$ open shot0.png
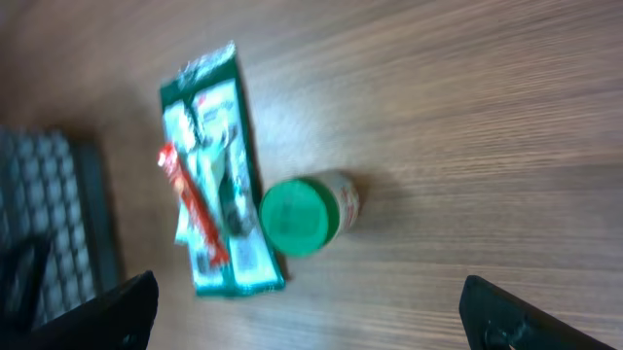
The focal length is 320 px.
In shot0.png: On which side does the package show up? left
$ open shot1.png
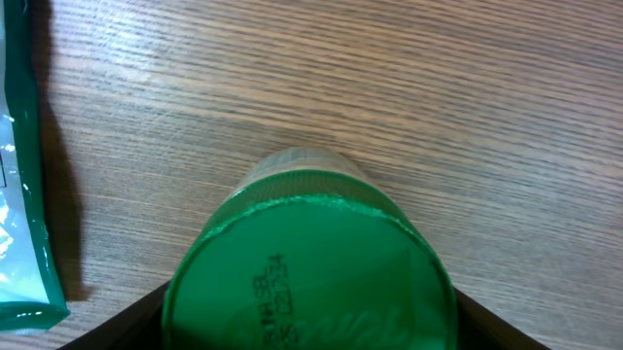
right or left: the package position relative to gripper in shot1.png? left
